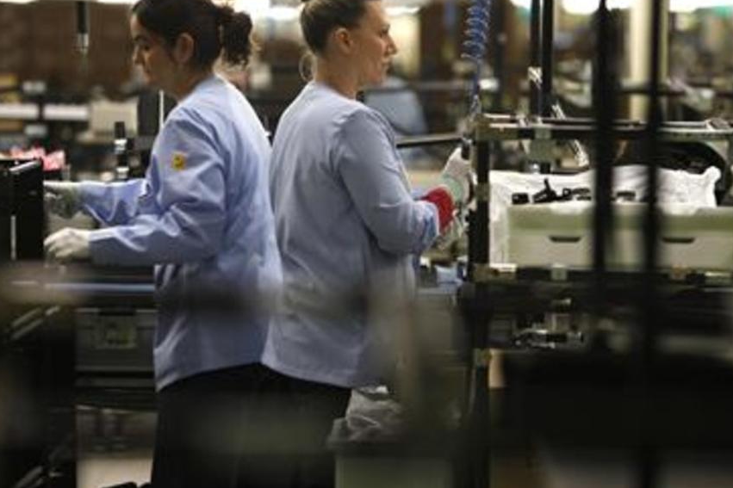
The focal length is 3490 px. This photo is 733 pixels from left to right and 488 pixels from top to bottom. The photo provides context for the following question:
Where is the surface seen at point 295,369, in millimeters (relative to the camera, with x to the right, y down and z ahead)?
(-162, 288, 7994)

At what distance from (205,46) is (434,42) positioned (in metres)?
30.7

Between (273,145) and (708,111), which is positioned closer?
(273,145)

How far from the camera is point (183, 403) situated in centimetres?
776

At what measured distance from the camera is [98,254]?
24.5ft

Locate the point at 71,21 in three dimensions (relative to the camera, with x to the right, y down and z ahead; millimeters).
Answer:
(-2944, -2230, 34826)

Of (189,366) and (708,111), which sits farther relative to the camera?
(708,111)

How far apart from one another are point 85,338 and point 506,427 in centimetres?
698

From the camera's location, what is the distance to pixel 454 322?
5.26 meters

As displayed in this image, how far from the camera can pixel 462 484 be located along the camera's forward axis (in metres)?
8.27

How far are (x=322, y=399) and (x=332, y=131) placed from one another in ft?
2.08

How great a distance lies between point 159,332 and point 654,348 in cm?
414

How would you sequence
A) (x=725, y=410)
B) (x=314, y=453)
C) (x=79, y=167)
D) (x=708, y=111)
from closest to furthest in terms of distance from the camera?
(x=725, y=410), (x=314, y=453), (x=708, y=111), (x=79, y=167)

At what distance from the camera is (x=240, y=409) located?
308 inches

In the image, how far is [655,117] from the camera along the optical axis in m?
3.91

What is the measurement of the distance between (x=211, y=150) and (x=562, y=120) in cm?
166

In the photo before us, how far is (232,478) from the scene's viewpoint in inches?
312

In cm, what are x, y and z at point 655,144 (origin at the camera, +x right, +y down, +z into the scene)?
(33, -11, 394)

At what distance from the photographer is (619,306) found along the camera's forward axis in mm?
4202

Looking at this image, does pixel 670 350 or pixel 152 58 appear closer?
pixel 670 350

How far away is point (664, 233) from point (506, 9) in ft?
56.6

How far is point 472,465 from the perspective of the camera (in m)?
8.25

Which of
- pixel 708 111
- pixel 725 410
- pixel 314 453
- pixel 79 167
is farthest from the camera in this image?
pixel 79 167
